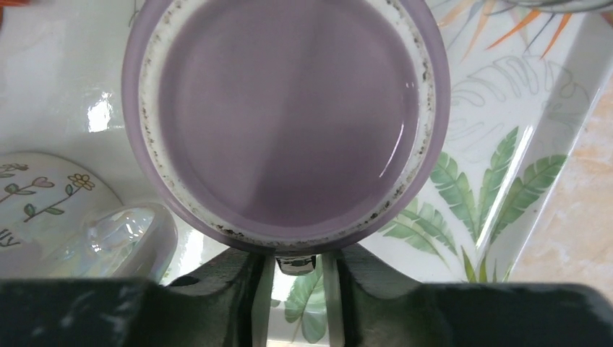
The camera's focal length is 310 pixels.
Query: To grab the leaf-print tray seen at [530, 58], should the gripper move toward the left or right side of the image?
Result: Right
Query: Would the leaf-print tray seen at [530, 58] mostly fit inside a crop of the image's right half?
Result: Yes
